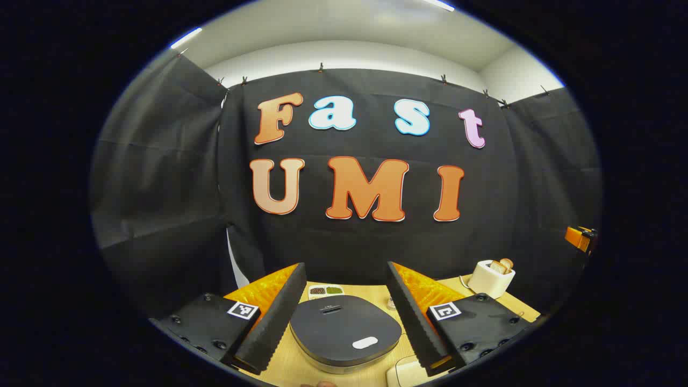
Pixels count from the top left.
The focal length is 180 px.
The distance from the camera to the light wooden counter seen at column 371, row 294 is 67.3 centimeters.
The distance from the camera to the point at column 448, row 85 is 70.4 centimeters.
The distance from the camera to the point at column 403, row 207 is 75.4 centimeters.
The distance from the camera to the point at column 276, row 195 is 81.0 centimeters.
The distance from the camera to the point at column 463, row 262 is 73.9 centimeters.
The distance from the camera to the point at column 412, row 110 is 72.8 centimeters.
